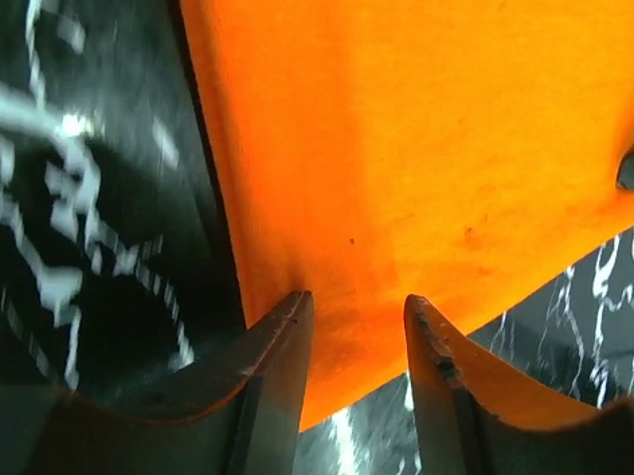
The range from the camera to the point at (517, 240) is 0.20 metres.
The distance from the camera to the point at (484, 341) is 0.21 metres.
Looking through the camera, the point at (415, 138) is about 0.16 metres away.
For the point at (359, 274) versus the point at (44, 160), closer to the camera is the point at (44, 160).
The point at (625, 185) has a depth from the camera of 0.23 metres.
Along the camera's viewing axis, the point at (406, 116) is 0.15 metres out.
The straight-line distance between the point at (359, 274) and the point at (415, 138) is 0.04 metres.
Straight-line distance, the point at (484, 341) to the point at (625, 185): 0.10 metres.
